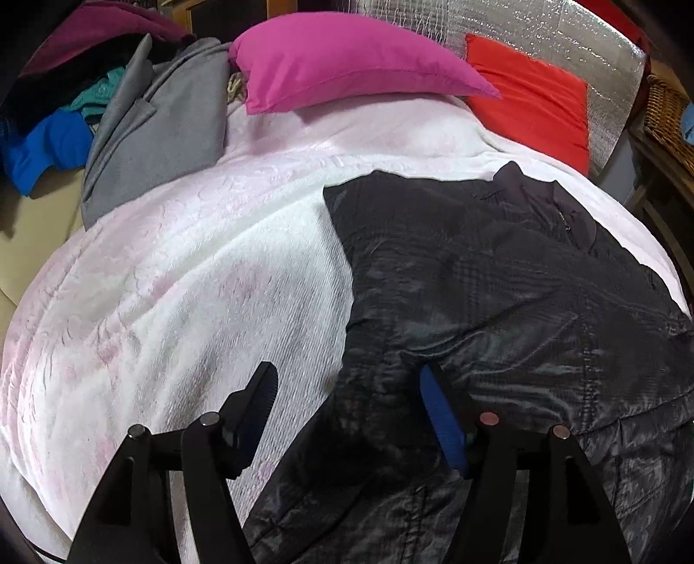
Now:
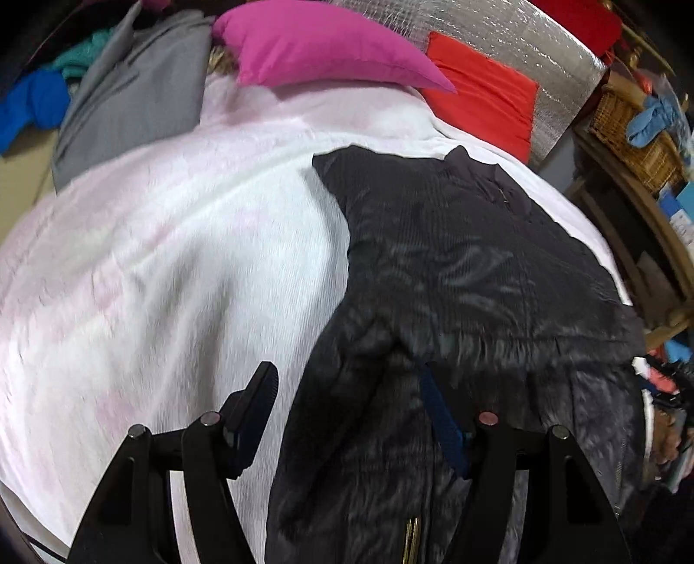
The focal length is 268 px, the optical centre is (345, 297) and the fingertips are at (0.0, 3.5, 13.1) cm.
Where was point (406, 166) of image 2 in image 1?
[438, 194]
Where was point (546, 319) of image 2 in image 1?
[611, 397]
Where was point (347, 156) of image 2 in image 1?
[362, 186]
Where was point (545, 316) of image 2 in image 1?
[609, 393]
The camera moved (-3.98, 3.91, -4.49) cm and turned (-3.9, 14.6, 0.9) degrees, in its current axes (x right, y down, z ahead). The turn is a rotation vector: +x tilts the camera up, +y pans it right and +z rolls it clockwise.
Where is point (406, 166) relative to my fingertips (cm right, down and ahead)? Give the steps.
Same point in image 1: (438, 194)
Lens distortion: noticeable, but triangulation still works here
With the camera's turn undone = (438, 194) rotated by (3.9, -14.6, -0.9) degrees = (366, 178)
Parallax in x = 366 - 406 = -40 px
Pixels from centre = 366 - 345 = 21 px
Depth = (focal length * move right - pixels from centre * move ahead) / parallax = (268 * (-3.98) - 21 * (-4.49)) / (-40) = (-1066.64 - (-94.29)) / (-40) = -972.35 / (-40) = 24.3 cm
Right of the camera ≈ 6.2 cm
Down from the camera ≈ -13.3 cm
Offset = (right, down, depth) - fingertips = (6.2, -13.3, 24.3) - (0.0, 3.5, 13.1) = (6.2, -16.8, 11.2) cm
Would closing now pinch that exact spot? no
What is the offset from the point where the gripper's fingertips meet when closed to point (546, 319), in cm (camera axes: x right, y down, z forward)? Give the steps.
Same point in image 1: (611, 397)
Lens distortion: too large to triangulate
Estimated depth ≈ 18.7 cm
Right of the camera ≈ 17.7 cm
Down from the camera ≈ 1.9 cm
Offset = (right, down, depth) - fingertips = (17.7, 1.9, 18.7) - (0.0, 3.5, 13.1) = (17.7, -1.6, 5.6) cm
Would closing now pinch that exact spot? no
